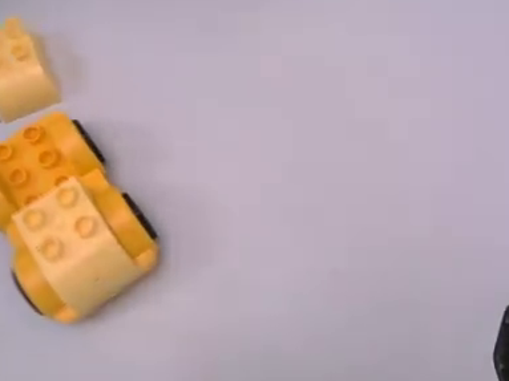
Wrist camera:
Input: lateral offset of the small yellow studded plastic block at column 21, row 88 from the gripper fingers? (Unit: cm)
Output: left by 11.6 cm
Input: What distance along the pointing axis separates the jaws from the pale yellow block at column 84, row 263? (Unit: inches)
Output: 4.0 in
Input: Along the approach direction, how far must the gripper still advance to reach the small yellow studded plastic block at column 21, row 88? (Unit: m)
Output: 0.188 m
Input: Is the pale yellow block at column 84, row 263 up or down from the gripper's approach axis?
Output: down
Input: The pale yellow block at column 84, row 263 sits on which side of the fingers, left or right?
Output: left
